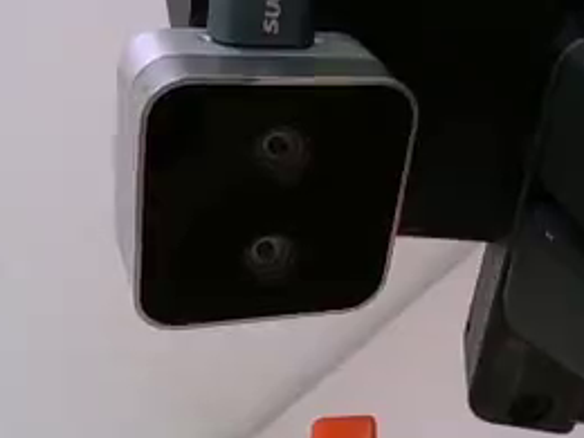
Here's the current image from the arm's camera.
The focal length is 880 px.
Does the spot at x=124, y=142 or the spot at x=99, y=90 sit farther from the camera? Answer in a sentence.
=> Of the spot at x=124, y=142 and the spot at x=99, y=90, the camera is farther from the spot at x=99, y=90.
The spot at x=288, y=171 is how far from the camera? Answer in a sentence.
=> In this image, the depth of the spot at x=288, y=171 is roughly 13.3 cm.
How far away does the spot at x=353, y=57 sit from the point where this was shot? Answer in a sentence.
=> The spot at x=353, y=57 has a depth from the camera of 13.6 cm.
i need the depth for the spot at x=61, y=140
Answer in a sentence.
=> The distance between the lens and the spot at x=61, y=140 is 90.0 cm.
